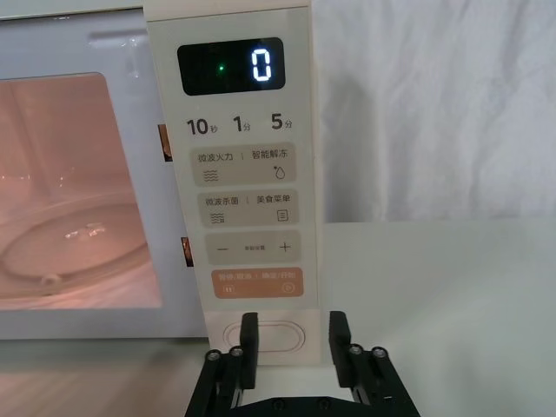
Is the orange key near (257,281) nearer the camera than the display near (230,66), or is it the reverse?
The display is closest.
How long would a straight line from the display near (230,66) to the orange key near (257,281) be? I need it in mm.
Looks like 129 mm.
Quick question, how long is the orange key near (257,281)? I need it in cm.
Maybe 5.8 cm.
